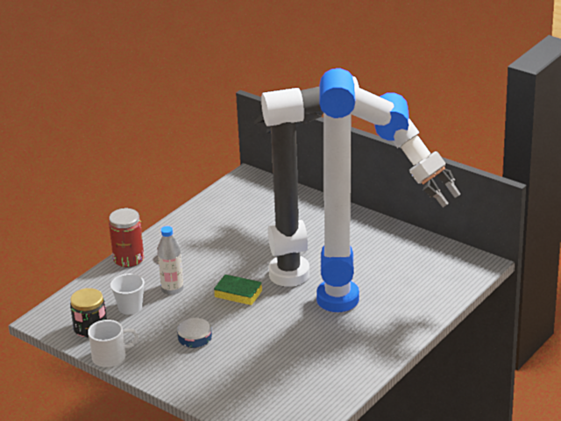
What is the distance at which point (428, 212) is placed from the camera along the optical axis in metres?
4.01

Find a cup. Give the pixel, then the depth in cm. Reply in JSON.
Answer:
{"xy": [128, 293], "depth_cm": 372.4}

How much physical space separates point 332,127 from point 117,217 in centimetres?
72.3

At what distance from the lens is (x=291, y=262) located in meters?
3.83

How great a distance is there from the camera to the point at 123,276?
12.439 ft

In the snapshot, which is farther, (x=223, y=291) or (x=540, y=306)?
(x=540, y=306)

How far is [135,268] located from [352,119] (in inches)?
94.46

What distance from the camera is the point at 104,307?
3.69 m

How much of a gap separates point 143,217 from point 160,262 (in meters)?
1.84

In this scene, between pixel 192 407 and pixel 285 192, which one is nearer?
pixel 192 407

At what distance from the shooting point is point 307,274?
12.664 ft

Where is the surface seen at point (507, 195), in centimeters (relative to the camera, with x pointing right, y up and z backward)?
(58.1, 3.9, -381.4)

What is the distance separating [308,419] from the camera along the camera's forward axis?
3.41 meters

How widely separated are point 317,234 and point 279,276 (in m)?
0.26

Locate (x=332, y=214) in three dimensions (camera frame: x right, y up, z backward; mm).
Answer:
(127, -10, -3615)

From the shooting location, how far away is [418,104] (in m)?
6.27

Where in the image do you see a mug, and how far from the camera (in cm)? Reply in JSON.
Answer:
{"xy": [109, 343], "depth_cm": 356.3}

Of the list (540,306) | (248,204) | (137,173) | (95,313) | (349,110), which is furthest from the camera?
(137,173)

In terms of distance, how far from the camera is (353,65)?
6593mm
